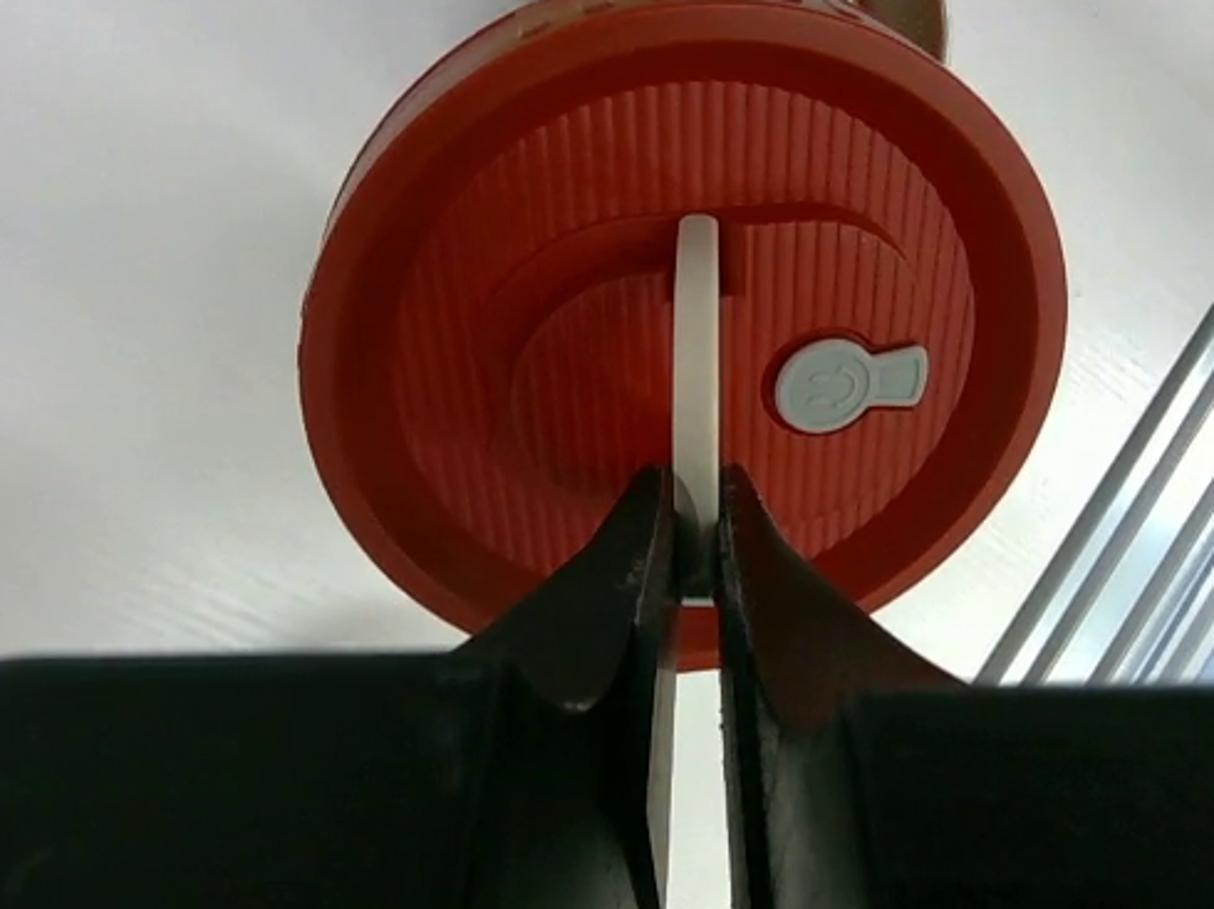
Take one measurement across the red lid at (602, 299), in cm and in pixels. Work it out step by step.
True size: about 10.7 cm
Opposite edges: (306, 318), (1061, 272)
Apparent size = sqrt((1061 - 306)^2 + (318 - 272)^2) = 756 px
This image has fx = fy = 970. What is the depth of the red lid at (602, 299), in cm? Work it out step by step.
Distance from the camera = focal length * true size / apparent size = 970 * 10.7 / 756 = 13.7 cm
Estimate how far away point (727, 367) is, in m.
0.141
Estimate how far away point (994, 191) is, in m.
0.138
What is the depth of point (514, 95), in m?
0.117
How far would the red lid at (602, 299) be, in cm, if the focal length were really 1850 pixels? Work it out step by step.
Distance from the camera = focal length * true size / apparent size = 1850 * 10.7 / 756 = 26.2 cm
